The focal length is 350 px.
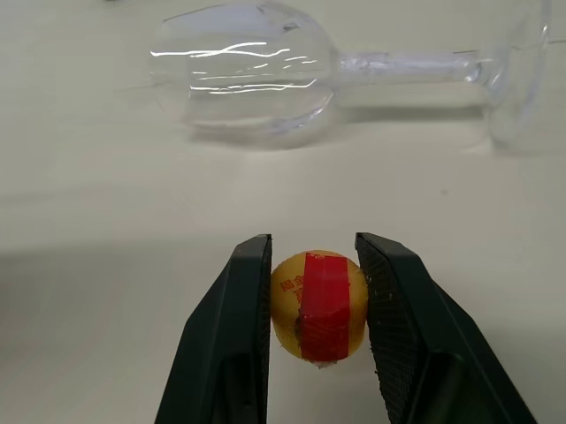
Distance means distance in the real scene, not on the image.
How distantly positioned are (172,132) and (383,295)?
0.635ft

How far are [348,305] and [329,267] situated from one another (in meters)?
0.011

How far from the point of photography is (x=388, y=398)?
0.077 meters

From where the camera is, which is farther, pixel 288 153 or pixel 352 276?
pixel 288 153

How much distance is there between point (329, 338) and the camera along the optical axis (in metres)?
0.079

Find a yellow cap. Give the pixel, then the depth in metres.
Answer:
(319, 304), 0.076 metres

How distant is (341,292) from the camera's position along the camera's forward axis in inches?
3.08

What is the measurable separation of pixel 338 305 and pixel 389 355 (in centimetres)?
1.5

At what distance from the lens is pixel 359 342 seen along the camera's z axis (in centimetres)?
8.4

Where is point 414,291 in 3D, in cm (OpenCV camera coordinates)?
(2.7, 1.6, 6.8)

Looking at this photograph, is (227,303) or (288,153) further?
(288,153)

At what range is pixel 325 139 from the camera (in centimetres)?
20.9

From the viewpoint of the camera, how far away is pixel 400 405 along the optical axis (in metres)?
0.069

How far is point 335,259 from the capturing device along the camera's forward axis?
8.7 cm

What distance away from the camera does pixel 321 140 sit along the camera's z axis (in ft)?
0.684

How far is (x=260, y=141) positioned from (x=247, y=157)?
1.3 centimetres

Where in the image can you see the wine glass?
(257,75)

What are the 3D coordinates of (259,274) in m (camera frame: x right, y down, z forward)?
(-0.004, 0.013, 0.076)
